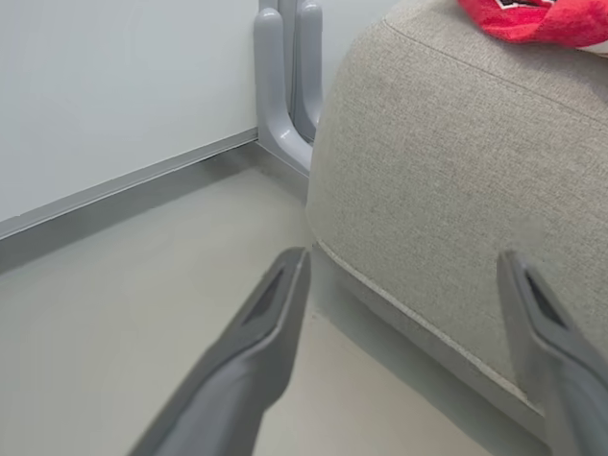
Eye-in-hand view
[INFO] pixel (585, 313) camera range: 0.280 m
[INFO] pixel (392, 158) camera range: 0.362 m
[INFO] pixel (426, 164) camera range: 0.340 m
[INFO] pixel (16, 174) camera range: 0.533 m
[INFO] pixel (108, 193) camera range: 0.620 m
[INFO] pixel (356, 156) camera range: 0.391 m
